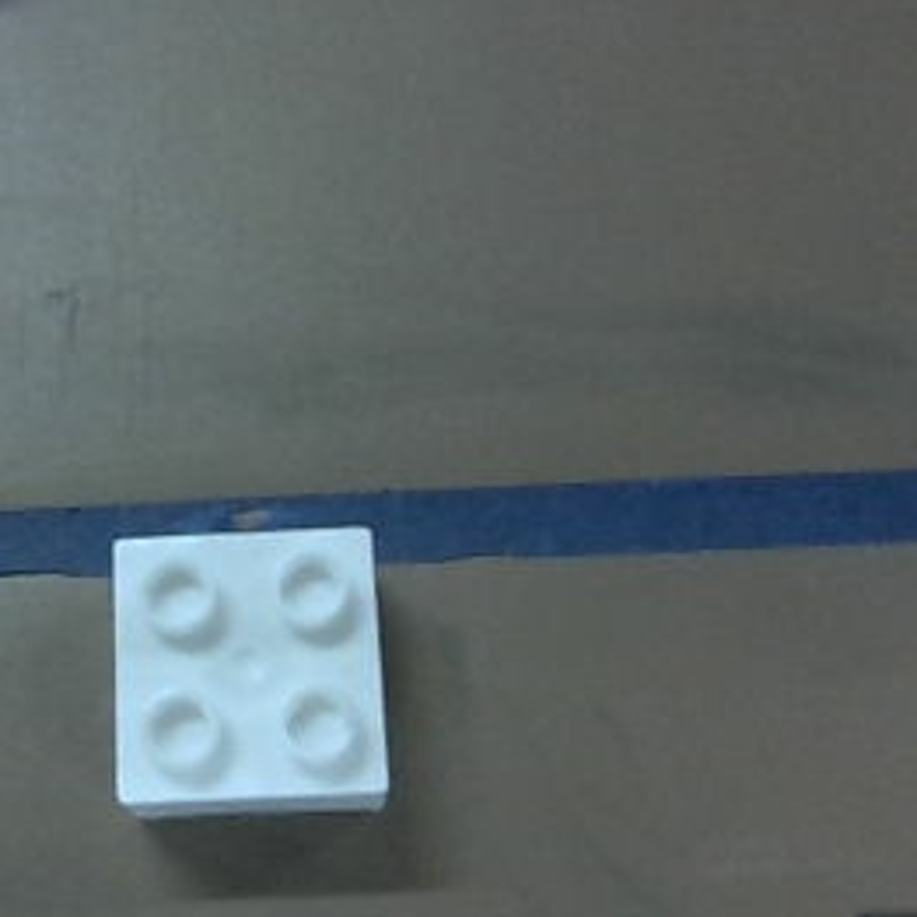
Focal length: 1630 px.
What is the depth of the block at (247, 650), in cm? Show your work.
Actual span ≈ 3.3 cm
Endpoints: (244, 535), (253, 811)
Span in pixels = √((253 - 244)² + (811 - 535)²) = 276 px
Distance = focal length × actual span / span in pixels = 1630 × 3.3 / 276 = 19.5 cm
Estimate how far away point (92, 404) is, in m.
0.230
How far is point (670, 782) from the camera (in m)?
0.208
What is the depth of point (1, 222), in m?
0.240
